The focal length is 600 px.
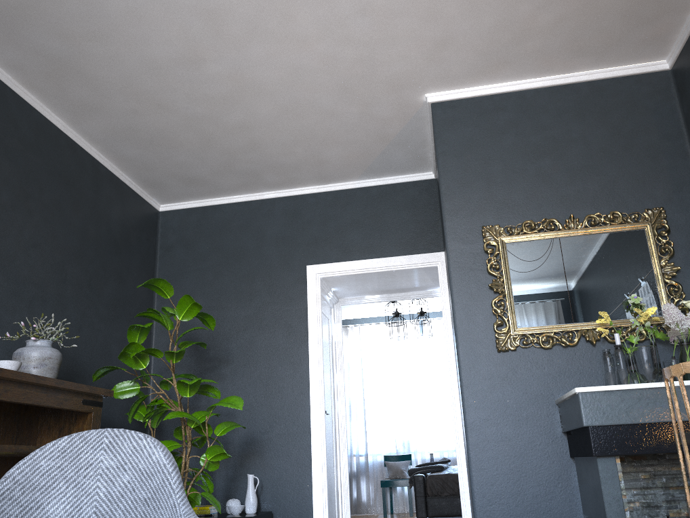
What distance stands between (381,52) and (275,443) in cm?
294

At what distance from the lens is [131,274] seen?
4.86m

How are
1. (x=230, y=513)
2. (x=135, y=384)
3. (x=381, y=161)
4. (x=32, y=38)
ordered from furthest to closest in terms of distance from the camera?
(x=381, y=161) > (x=230, y=513) > (x=135, y=384) > (x=32, y=38)

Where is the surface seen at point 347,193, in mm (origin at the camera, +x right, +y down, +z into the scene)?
(21, -563, 5185)

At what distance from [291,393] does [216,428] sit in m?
1.07

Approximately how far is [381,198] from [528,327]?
205 cm

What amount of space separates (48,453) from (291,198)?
12.6 feet

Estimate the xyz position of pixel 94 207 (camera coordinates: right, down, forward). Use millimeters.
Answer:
(-1841, -381, 4426)

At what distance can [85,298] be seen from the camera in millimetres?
4187

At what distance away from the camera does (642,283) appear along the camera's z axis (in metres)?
3.39

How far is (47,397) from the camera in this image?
3.05 metres

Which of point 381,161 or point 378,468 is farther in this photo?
point 378,468

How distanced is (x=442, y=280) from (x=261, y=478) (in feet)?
6.80

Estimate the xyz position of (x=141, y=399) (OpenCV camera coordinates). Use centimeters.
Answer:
(-127, 88, 375)

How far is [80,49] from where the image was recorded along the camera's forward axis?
3445 millimetres

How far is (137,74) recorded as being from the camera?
368cm

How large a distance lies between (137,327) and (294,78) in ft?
6.17

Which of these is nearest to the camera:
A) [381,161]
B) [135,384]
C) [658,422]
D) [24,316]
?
[658,422]

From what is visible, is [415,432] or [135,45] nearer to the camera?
[135,45]

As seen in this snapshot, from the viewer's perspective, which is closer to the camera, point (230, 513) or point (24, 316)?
point (24, 316)

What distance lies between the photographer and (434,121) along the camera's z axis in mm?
3972

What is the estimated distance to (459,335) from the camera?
3.50 meters

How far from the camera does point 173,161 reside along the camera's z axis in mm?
4704
